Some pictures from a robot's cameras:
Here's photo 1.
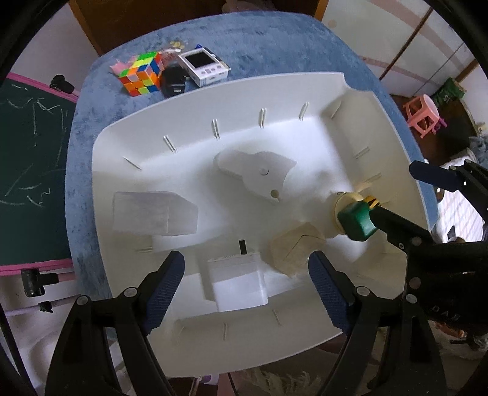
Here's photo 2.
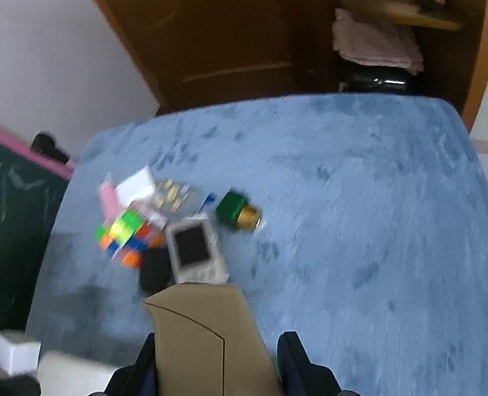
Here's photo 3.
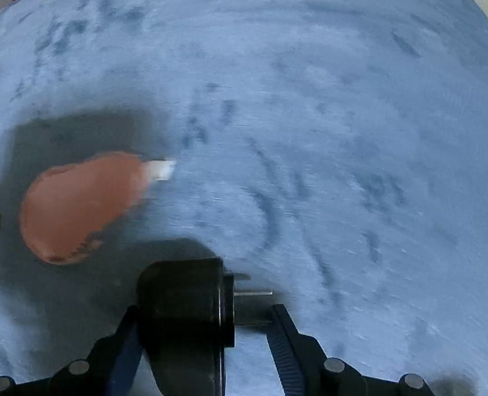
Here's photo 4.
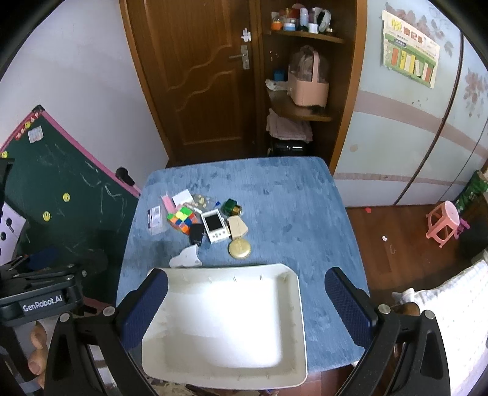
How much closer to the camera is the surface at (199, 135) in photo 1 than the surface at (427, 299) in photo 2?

2.0 in

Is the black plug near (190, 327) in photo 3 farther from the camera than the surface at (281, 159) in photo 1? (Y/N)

N

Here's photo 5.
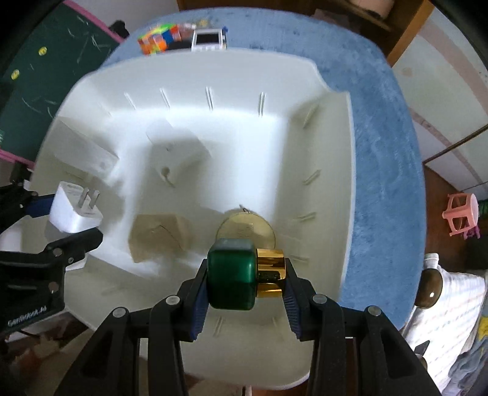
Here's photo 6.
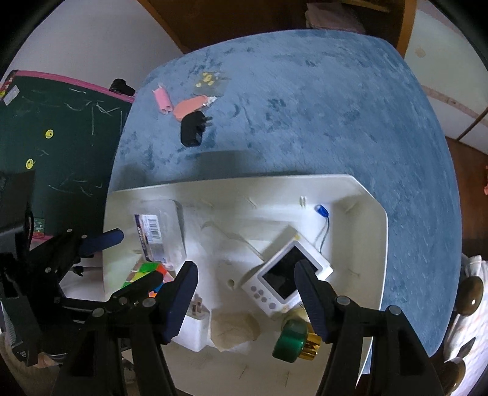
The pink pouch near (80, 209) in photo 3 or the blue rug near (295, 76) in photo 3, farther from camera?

the blue rug

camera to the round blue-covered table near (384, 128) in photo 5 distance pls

roughly 7.7 in

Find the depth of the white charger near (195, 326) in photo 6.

roughly 7.9 in

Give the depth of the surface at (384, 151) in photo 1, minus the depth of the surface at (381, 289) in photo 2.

-4.4 in

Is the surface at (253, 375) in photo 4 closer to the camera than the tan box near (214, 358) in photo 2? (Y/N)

N

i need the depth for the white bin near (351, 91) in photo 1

roughly 7.0 in

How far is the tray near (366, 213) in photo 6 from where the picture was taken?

roughly 5.7 in

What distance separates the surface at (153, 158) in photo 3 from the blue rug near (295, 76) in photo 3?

roughly 3.4 in

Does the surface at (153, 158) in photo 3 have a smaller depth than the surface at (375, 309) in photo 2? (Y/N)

Y

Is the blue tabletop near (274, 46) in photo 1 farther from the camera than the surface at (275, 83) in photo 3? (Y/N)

Y

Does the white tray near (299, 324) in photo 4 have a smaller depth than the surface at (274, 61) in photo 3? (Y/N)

N

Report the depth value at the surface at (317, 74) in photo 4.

roughly 25.4 in

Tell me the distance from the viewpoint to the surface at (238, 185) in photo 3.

roughly 5.1 in

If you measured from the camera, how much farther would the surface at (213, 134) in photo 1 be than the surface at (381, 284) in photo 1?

roughly 2.8 in

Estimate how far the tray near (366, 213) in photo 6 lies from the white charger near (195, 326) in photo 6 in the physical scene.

roughly 9.0 in

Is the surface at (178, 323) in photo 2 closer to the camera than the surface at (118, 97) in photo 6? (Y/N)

Y

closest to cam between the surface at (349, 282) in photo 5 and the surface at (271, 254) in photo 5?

the surface at (271, 254) in photo 5

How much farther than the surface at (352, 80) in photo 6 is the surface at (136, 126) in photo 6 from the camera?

roughly 4.9 in

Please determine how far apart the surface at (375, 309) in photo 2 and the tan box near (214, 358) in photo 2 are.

roughly 9.3 in

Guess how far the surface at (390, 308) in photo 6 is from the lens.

roughly 2.4 in

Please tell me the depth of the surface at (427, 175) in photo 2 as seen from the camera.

roughly 13.2 in

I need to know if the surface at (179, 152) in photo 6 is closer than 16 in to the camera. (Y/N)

Y

